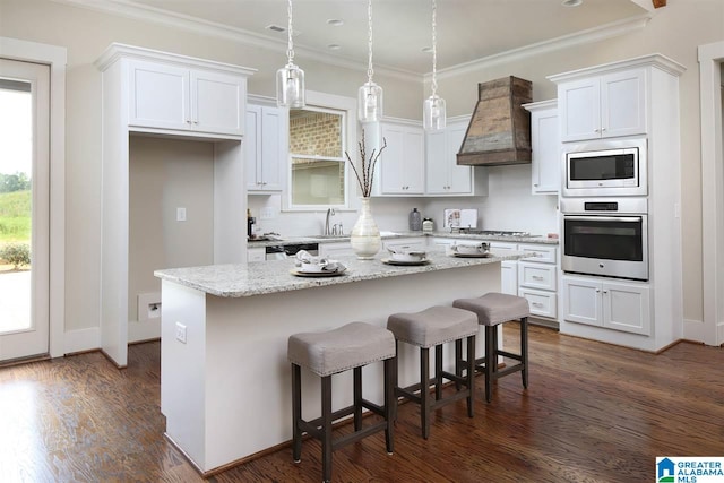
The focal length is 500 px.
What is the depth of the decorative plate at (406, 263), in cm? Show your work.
Endpoints: (382, 262), (431, 263)
True span ≈ 28.4 cm
Span in pixels = sqrt((431 - 382)^2 + (263 - 262)^2) = 49 px
Depth = focal length * true span / span in pixels = 500 * 28.4 / 49 = 289.8 cm
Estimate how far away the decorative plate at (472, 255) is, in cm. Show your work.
Endpoints: (452, 255), (492, 255)
True span ≈ 26.5 cm
Span in pixels = 492 - 452 = 40 px
Depth = focal length * true span / span in pixels = 500 * 26.5 / 40 = 331.2 cm
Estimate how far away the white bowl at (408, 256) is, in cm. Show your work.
Endpoints: (390, 256), (426, 256)
True span ≈ 21.4 cm
Span in pixels = 426 - 390 = 36 px
Depth = focal length * true span / span in pixels = 500 * 21.4 / 36 = 297.2 cm
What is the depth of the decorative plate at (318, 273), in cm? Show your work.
Endpoints: (291, 273), (345, 273)
True span ≈ 26.8 cm
Span in pixels = 345 - 291 = 54 px
Depth = focal length * true span / span in pixels = 500 * 26.8 / 54 = 248.1 cm
